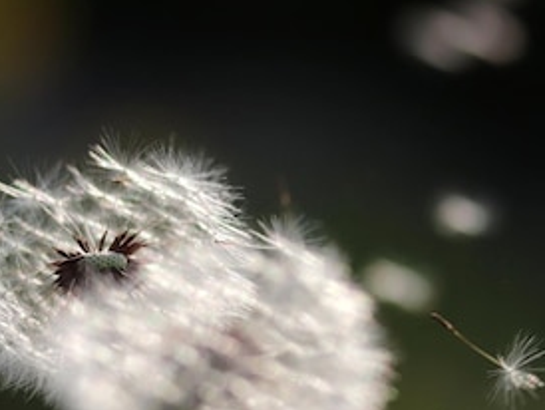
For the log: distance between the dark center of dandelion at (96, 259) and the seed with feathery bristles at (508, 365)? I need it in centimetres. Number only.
5.8
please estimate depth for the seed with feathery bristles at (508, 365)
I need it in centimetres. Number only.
30.9
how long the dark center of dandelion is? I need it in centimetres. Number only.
1.3
